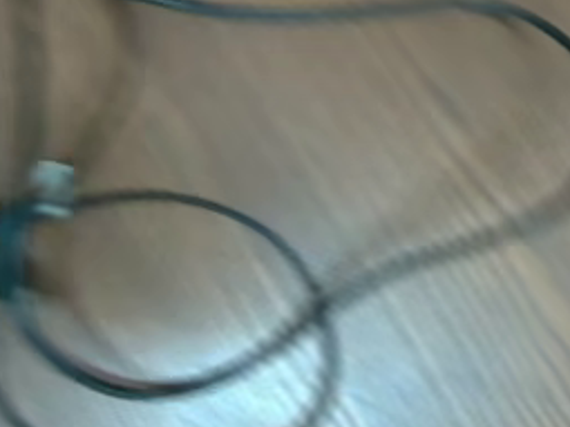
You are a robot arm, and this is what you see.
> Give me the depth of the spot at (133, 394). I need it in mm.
319mm
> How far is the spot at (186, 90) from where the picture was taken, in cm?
33.1cm
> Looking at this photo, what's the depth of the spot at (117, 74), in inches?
12.8in
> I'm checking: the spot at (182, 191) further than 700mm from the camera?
Nope
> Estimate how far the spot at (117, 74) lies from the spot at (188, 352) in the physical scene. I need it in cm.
12.5cm
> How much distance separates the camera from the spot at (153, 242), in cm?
32.4cm
